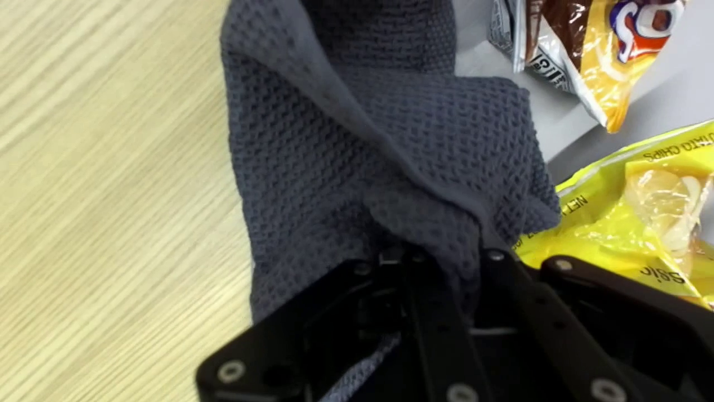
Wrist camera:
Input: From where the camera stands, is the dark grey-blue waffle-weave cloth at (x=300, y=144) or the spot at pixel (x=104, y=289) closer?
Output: dark grey-blue waffle-weave cloth at (x=300, y=144)
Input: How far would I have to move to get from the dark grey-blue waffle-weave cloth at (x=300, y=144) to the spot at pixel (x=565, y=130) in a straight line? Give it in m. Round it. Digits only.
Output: 0.15
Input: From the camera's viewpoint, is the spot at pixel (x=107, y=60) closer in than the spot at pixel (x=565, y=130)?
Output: yes
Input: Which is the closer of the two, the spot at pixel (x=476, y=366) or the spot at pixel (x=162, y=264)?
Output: spot at pixel (x=476, y=366)
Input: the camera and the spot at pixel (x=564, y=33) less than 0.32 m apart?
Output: yes
